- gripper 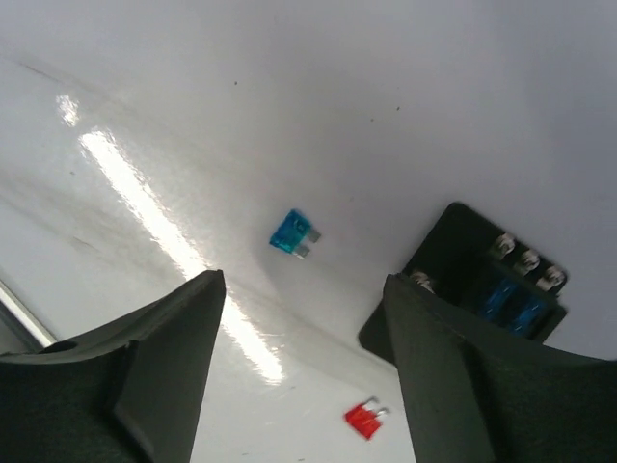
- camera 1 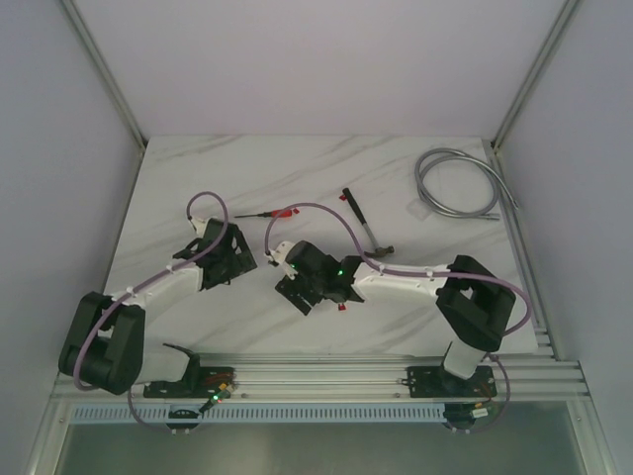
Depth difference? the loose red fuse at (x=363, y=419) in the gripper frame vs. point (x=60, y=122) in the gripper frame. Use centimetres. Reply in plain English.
How much farther the loose red fuse at (x=363, y=419) in the gripper frame is than point (x=60, y=122) in the gripper frame from the camera: 3.8 cm.
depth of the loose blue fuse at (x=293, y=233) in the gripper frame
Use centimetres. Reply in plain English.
From where the picture was taken, the loose blue fuse at (x=293, y=233) in the gripper frame is about 17.7 cm away.
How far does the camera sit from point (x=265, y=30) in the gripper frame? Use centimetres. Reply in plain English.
By my estimate, point (x=265, y=30) in the gripper frame is 15.7 cm from the camera.
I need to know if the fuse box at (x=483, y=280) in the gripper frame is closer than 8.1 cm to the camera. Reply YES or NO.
NO.
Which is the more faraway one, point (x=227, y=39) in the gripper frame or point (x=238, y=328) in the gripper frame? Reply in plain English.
As for point (x=227, y=39) in the gripper frame and point (x=238, y=328) in the gripper frame, the farther away is point (x=238, y=328) in the gripper frame.
